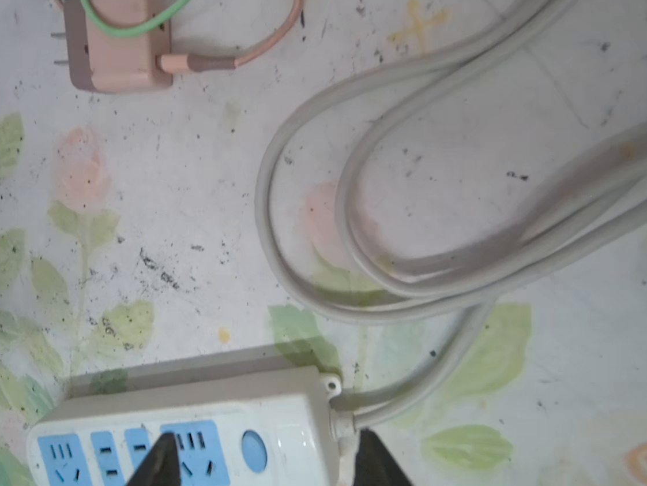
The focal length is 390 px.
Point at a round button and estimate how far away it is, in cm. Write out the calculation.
Pixel: (256, 460)
Endpoints: (248, 430), (260, 472)
Size in the image = sqrt((260 - 248)^2 + (472 - 430)^2) = 44 px
Actual size ≈ 2.1 cm
Distance = focal length * actual size / size in the image = 390 * 2.1 / 44 = 18.6 cm
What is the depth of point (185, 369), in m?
0.23
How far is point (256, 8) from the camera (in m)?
0.20
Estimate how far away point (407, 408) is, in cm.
19.0
